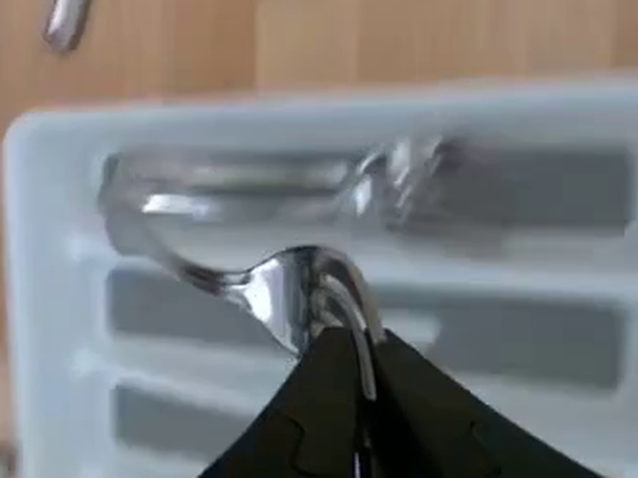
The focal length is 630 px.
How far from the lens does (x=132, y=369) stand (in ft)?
0.973

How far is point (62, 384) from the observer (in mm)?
294

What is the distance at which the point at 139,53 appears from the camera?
0.293 meters

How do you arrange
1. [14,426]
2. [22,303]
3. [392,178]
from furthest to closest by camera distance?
[14,426], [22,303], [392,178]

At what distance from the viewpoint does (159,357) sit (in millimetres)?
295

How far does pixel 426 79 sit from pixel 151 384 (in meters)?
0.185

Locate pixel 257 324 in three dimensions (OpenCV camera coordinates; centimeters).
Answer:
(-2.8, 3.9, 28.1)

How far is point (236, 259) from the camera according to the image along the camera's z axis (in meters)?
0.272

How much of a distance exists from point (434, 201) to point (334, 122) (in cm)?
4.8

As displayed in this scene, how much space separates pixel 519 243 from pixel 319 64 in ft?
0.360

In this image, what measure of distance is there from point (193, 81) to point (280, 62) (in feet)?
0.143

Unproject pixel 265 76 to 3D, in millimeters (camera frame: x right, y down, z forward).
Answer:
(-24, -71, 273)

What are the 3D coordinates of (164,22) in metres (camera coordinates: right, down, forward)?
(-0.072, -0.100, 0.286)

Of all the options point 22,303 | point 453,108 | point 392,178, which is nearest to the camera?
point 453,108

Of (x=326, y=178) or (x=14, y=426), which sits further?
(x=14, y=426)

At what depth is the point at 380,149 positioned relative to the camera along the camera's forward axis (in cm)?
23.9

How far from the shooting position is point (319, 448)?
0.212ft

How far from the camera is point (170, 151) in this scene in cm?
27.5

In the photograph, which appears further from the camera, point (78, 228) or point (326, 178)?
point (78, 228)

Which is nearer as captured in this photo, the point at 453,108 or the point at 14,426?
the point at 453,108

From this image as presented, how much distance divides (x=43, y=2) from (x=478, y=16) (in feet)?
0.700

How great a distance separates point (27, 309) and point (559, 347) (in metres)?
0.227

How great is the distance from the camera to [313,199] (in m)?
0.257
